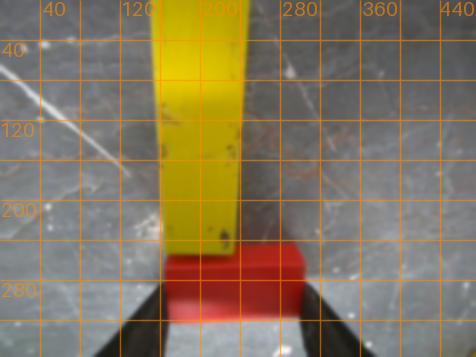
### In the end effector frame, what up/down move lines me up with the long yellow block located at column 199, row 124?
Up: 7.4 centimetres

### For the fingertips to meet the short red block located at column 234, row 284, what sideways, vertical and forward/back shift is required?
Left: 0.3 centimetres, up: 1.5 centimetres, back: 0.8 centimetres

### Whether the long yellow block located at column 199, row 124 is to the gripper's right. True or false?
False

